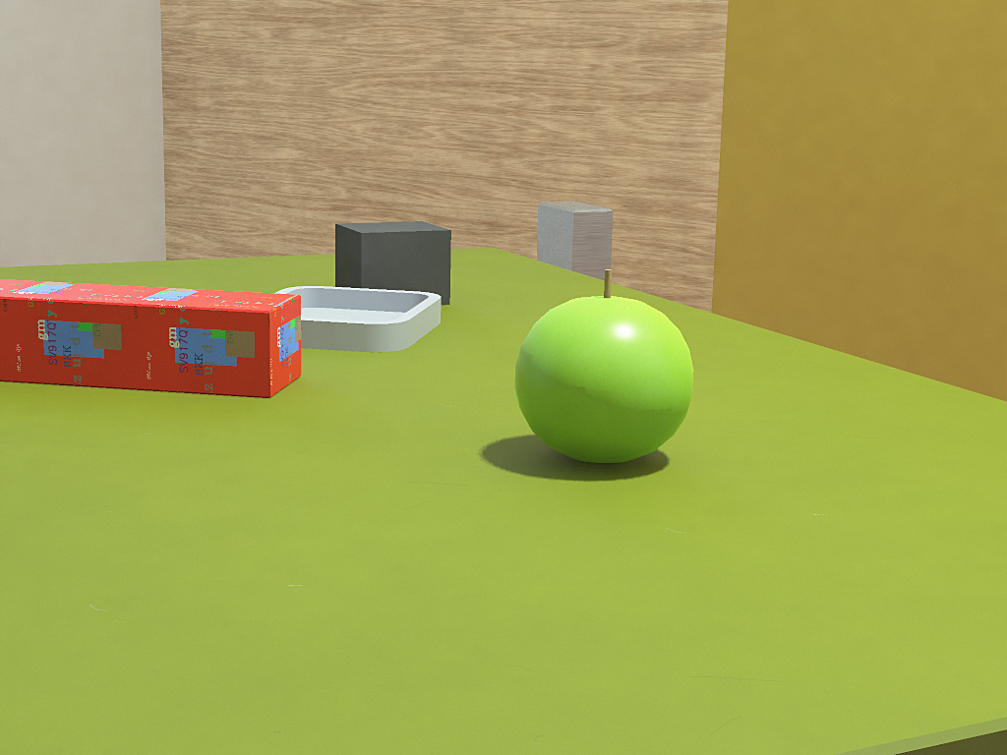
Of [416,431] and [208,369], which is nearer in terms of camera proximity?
[416,431]

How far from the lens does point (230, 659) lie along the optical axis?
0.382m

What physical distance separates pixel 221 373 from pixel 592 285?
1.216 ft

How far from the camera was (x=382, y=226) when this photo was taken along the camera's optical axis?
893 millimetres

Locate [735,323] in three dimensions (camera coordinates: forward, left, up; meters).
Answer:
(0.855, -0.128, 0.030)

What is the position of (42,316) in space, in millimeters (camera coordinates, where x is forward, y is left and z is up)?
(663, 197, 26)

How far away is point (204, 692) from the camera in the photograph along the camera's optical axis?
362 mm

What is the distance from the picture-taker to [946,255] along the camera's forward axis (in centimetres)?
100.1

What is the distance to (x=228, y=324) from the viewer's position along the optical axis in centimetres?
65.0

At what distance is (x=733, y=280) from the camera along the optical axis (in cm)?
122.2

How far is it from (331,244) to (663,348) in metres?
3.220

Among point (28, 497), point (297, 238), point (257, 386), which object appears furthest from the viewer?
point (297, 238)

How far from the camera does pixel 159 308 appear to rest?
65.3 cm

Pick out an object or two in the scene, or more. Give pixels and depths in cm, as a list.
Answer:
- block (394, 257): 87.4 cm

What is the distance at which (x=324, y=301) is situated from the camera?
855 millimetres

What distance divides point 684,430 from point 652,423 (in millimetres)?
78

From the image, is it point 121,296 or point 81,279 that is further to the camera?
point 81,279

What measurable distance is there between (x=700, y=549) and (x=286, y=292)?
16.39 inches
